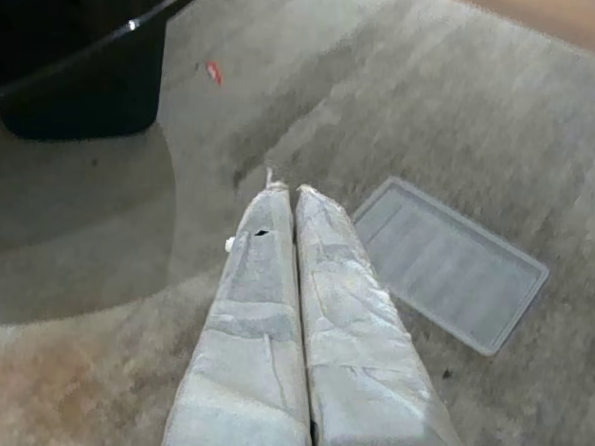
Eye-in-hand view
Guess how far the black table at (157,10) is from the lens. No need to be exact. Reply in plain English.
495mm, roughly.
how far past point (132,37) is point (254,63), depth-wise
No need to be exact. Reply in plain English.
Point (254,63) sits 664mm further back.
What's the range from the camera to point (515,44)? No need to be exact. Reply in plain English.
I'd say 1259mm.
